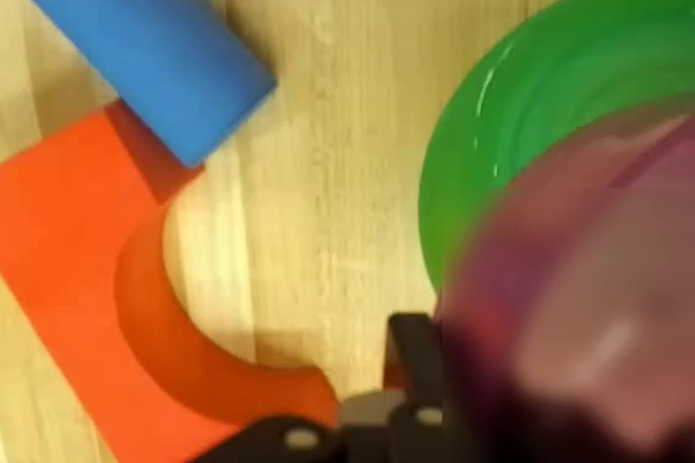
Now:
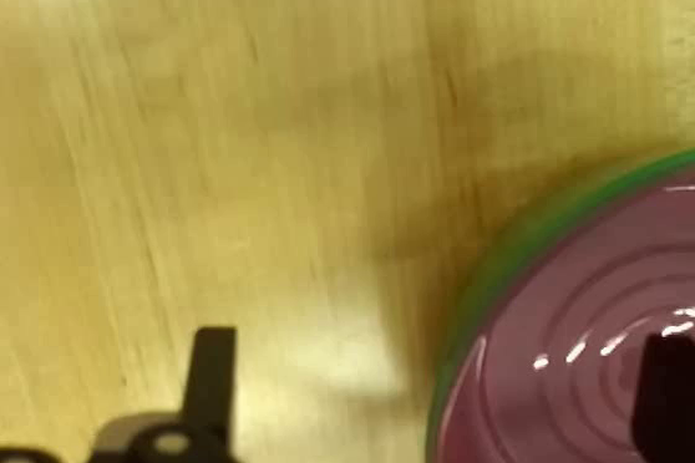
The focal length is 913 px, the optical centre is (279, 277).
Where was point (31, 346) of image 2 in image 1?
[407, 67]
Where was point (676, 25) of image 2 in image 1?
out of view
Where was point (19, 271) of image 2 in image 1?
[414, 1]
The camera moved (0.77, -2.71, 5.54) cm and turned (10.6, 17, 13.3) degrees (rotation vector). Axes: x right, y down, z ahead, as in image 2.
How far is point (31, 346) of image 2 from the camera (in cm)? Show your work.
Same point in image 1: (407, 67)
Lens distortion: small
With the camera's turn undone = (407, 67) rotated by (-10.6, -17, -13.3) degrees = (104, 246)
Parallax in y = 246 − 346 = -100 px
Pixels from centre = 246 − 277 = -31 px
Depth = (focal length × move down − pixels from centre × move ahead) ÷ parallax = (913 × (-2.71) − (-31) × 5.54) ÷ (-100) = (-2474.23 − (-171.74)) ÷ (-100) = -2302.49 ÷ (-100) = 23.0 cm
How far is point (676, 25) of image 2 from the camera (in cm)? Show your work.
Same point in image 1: out of view, so can't triangulate
Depth ≈ 19.9 cm
